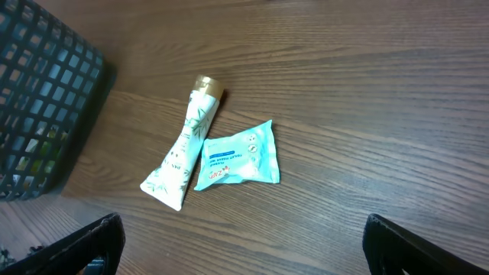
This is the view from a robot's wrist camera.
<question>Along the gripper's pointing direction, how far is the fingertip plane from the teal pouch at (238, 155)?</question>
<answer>Approximately 23.0 cm.</answer>
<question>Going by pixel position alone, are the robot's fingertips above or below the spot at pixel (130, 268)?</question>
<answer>Above.</answer>
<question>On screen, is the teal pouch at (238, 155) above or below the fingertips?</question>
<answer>Above.</answer>
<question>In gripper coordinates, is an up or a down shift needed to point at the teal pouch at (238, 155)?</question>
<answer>Down.</answer>
